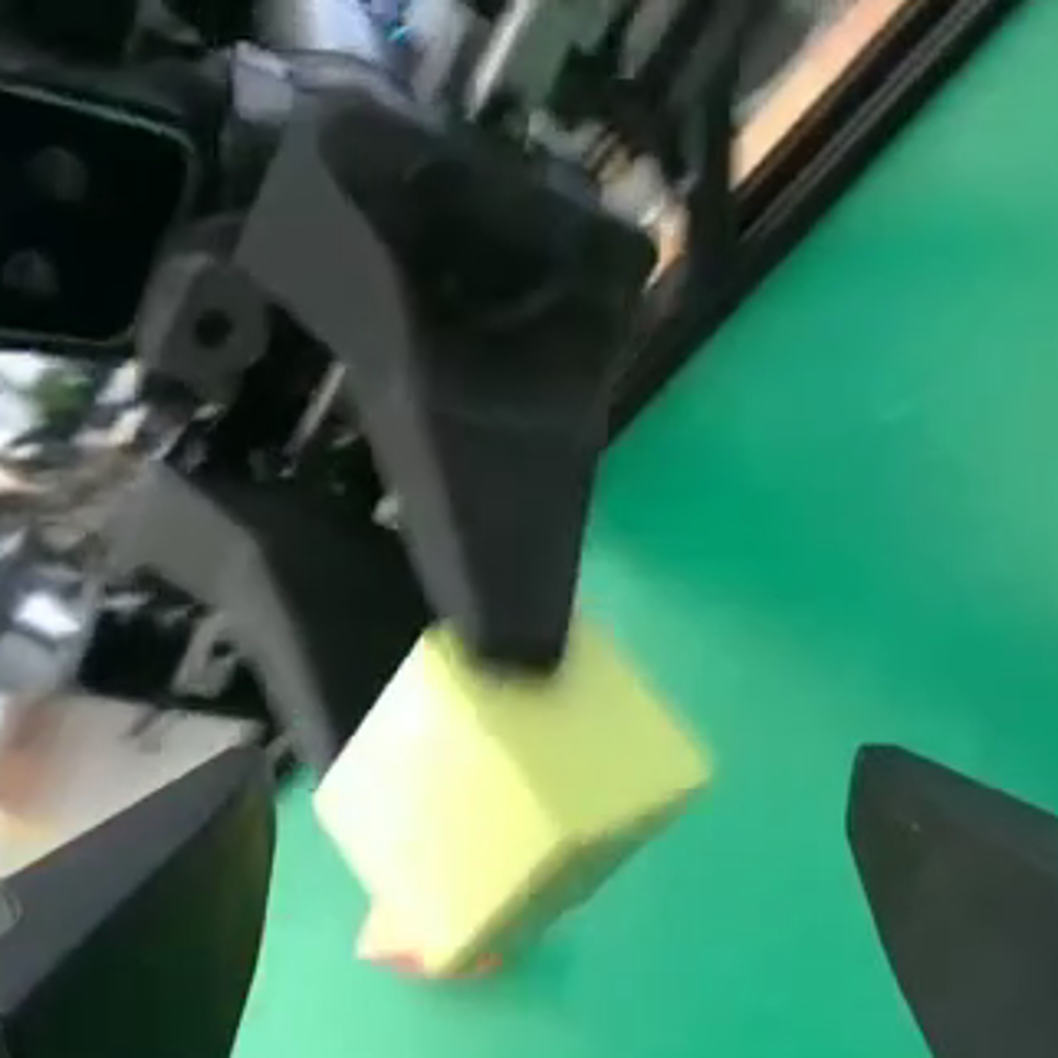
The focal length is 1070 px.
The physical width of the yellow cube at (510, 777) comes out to 0.047 m.
